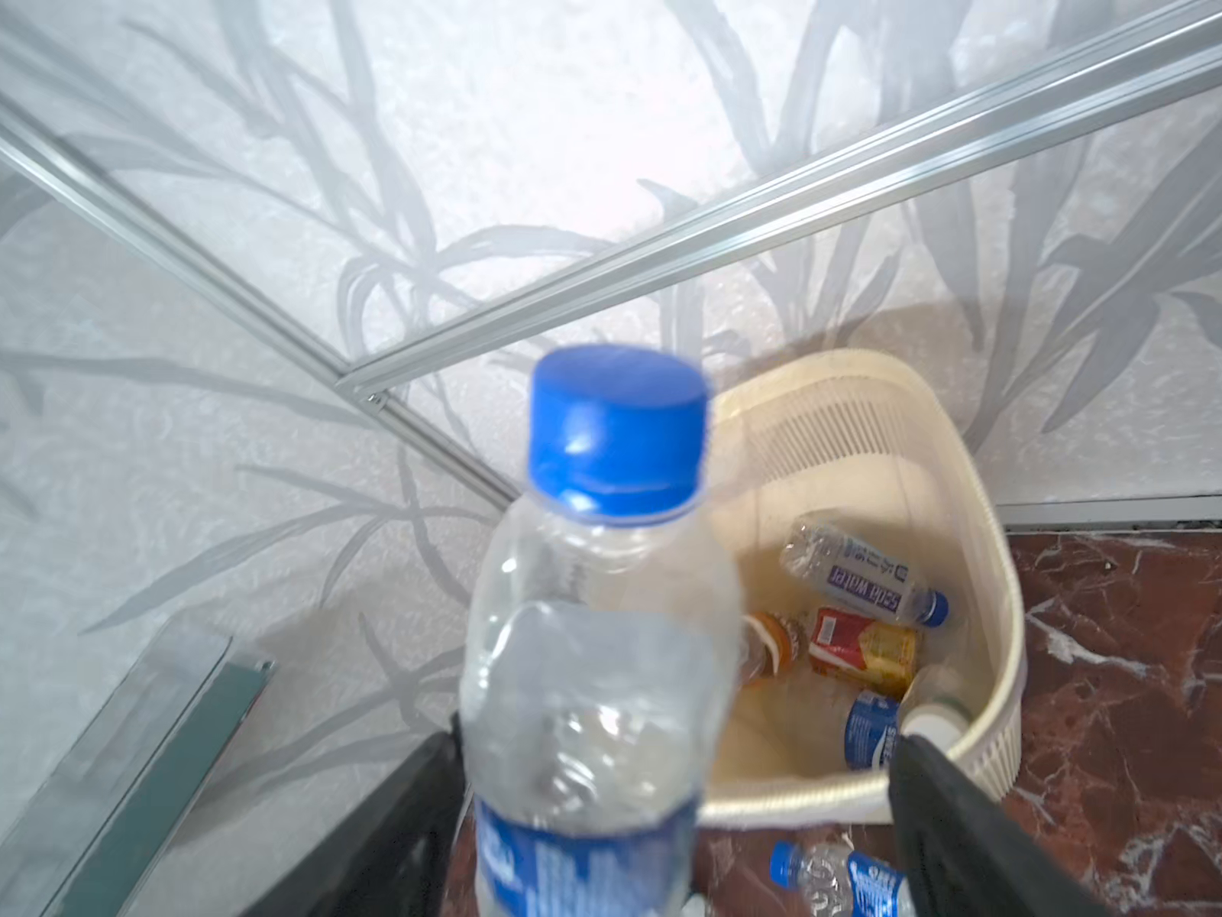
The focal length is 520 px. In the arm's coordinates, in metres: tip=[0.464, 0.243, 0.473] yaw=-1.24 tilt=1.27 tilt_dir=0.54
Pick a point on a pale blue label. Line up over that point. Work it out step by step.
Pale blue label: pixel (874, 711)
Where the gripper would land: (692, 770)
Error right in the picture ≈ -0.043 m, ignoring height (the point only appears right of the landing spot because of the viewpoint)
Error up in the picture ≈ 0.123 m
Picture right, in the arm's axes = (cos(yaw), sin(yaw)) = (cos(-1.24), sin(-1.24)) = (0.325, -0.946)
Picture up, in the arm's axes = (-sin(yaw), cos(yaw)) = (0.946, 0.325)
Move = error right · picture right + error up · picture up = -0.043 · (0.325, -0.946) + 0.123 · (0.946, 0.325) = (0.102, 0.081) m
Goal = tip + move = (0.464, 0.243) + (0.102, 0.081) = (0.566, 0.324) m
Length of the move = √(0.102² + 0.081²) = 0.130 m
Already lined up (within 0.02 m)? 0.130 ≥ 0.02, so no
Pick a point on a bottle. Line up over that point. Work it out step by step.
Bottle: pixel (843, 880)
Where the gripper would land: (692, 770)
Error right in the picture ≈ -0.103 m, ignoring height (the point only appears right of the landing spot because of the viewpoint)
Error up in the picture ≈ 0.020 m, ignoring height (the point only appears below the landing spot because of the viewpoint)
Picture right, in the arm's axes = (cos(yaw), sin(yaw)) = (cos(-1.24), sin(-1.24)) = (0.325, -0.946)
Picture up, in the arm's axes = (-sin(yaw), cos(yaw)) = (0.946, 0.325)
Move = error right · picture right + error up · picture up = -0.103 · (0.325, -0.946) + 0.020 · (0.946, 0.325) = (-0.015, 0.104) m
Goal = tip + move = (0.464, 0.243) + (-0.015, 0.104) = (0.449, 0.347) m
Length of the move = √((-0.015)² + 0.104²) = 0.105 m
Already lined up (within 0.02 m)? 0.105 ≥ 0.02, so no
